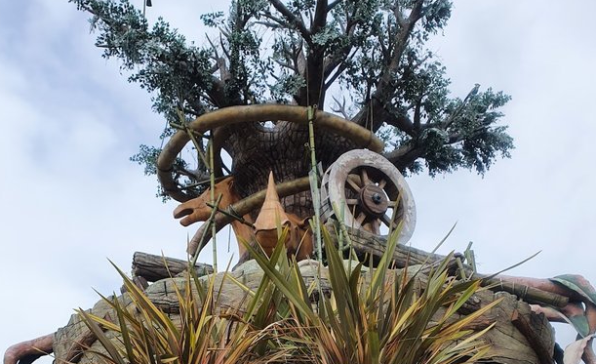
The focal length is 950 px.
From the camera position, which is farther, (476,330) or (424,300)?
(476,330)

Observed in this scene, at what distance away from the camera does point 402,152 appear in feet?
42.3

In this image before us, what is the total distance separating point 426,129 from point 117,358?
7714mm

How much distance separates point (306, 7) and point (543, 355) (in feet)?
20.8

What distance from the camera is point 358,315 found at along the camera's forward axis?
18.6 ft

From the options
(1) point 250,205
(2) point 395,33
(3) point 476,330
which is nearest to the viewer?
(3) point 476,330

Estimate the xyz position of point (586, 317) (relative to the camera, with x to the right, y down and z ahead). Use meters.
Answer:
(2.72, 1.28, 8.95)

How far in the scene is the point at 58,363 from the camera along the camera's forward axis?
7507 mm

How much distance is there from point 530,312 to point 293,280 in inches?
102

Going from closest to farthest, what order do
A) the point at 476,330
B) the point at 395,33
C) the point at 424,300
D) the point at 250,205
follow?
the point at 424,300 → the point at 476,330 → the point at 250,205 → the point at 395,33

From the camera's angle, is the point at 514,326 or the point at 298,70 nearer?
the point at 514,326

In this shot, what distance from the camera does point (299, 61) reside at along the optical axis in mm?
13034

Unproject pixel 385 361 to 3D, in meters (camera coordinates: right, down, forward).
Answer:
(0.52, 1.07, 5.64)

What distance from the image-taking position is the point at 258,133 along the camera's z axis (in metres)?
11.5

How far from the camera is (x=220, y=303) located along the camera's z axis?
23.0ft

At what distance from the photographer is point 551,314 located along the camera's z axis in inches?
350

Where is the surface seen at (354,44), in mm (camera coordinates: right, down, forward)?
(740, -1799, 12402)

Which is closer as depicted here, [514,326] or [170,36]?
[514,326]

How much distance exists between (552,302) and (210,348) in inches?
170

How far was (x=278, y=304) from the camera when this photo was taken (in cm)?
622

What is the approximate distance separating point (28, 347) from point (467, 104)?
7087mm

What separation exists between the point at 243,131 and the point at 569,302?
172 inches

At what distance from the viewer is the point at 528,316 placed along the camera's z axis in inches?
304
